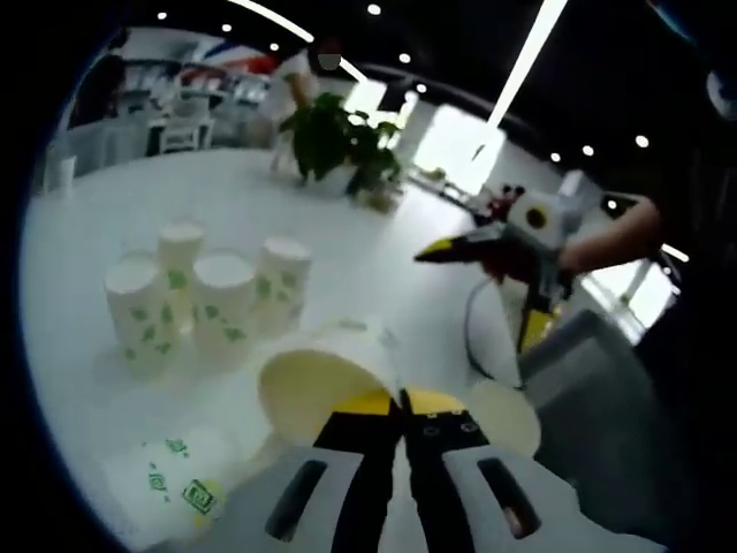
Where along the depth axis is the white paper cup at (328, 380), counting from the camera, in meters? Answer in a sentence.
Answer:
The camera sees the white paper cup at (328, 380) at a depth of 0.094 meters.
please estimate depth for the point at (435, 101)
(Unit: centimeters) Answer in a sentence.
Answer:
The distance from the camera to the point at (435, 101) is 413.4 centimeters.
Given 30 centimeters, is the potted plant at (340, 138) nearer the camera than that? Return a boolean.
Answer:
False
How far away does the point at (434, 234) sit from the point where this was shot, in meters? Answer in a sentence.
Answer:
In this image, the depth of the point at (434, 234) is roughly 0.806 meters.
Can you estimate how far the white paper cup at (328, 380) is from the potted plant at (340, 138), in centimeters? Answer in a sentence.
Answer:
From the potted plant at (340, 138) to the white paper cup at (328, 380) it is 63.5 centimeters.
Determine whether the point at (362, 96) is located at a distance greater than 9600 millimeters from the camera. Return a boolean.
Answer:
False
